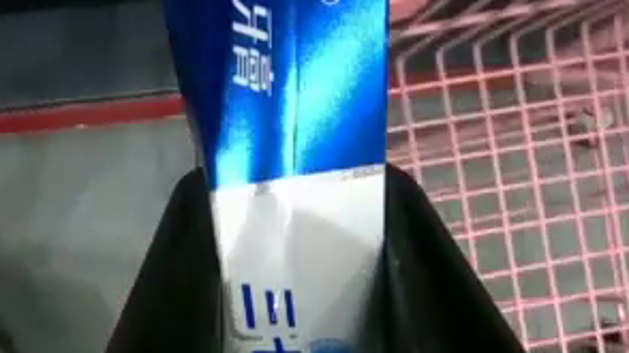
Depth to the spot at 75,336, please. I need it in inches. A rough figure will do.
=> 37 in from the camera.
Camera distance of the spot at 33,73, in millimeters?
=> 849 mm, roughly.
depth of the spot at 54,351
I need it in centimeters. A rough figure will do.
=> Roughly 92 cm.
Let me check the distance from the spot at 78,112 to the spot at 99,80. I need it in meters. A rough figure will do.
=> I get 0.05 m.
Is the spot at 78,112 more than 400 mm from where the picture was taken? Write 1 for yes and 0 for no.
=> 1
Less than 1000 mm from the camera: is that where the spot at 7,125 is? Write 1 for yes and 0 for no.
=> 1
